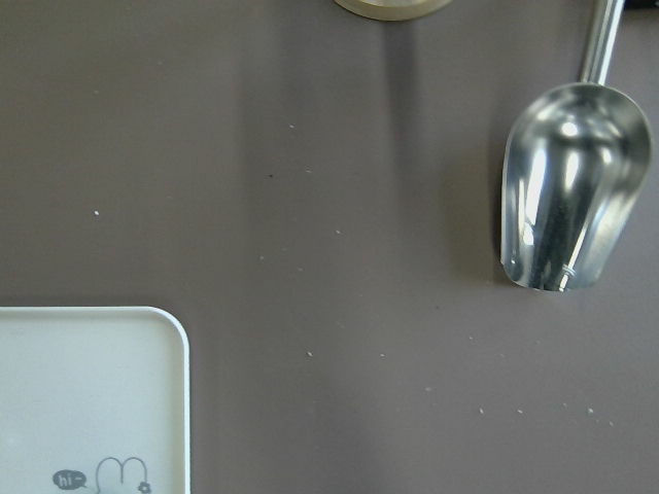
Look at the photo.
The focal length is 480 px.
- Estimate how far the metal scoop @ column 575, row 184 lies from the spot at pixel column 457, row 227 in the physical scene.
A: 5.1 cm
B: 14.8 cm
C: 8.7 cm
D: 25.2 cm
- C
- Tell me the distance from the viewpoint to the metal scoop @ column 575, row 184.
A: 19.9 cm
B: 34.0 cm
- B
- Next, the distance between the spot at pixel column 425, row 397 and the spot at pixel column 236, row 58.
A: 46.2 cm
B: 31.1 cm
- B
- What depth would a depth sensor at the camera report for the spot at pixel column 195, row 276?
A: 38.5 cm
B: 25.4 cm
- A
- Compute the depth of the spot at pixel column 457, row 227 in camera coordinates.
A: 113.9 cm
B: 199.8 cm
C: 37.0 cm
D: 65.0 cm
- C
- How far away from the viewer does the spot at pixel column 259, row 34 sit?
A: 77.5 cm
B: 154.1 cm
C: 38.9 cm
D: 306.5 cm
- C
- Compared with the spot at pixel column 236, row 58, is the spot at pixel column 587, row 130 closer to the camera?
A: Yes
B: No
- A
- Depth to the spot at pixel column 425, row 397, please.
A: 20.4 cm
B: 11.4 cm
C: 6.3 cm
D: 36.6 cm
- D
